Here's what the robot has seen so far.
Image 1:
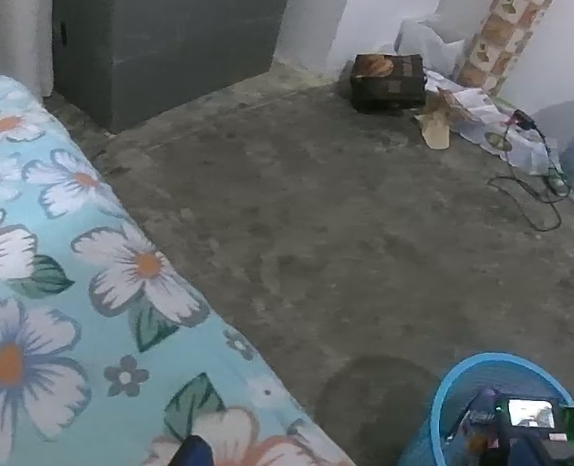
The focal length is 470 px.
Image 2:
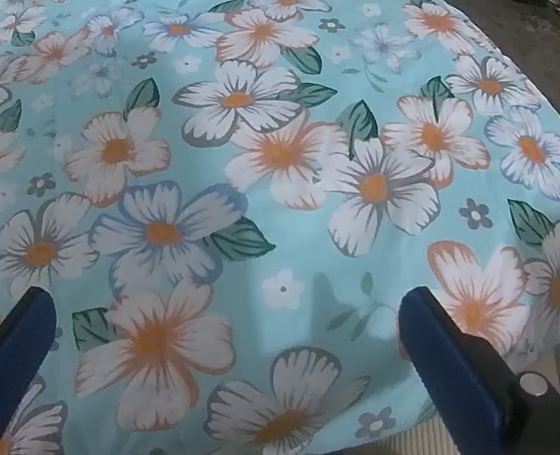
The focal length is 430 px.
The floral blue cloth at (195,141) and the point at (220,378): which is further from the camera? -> the floral blue cloth at (195,141)
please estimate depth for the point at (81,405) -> 15.6 cm
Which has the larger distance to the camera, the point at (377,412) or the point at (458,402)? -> the point at (377,412)
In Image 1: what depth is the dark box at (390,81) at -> 125.3 cm
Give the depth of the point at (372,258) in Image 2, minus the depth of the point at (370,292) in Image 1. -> -66.9 cm
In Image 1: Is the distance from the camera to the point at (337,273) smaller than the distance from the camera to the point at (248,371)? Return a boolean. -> false
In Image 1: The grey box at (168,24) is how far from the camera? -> 96.6 cm
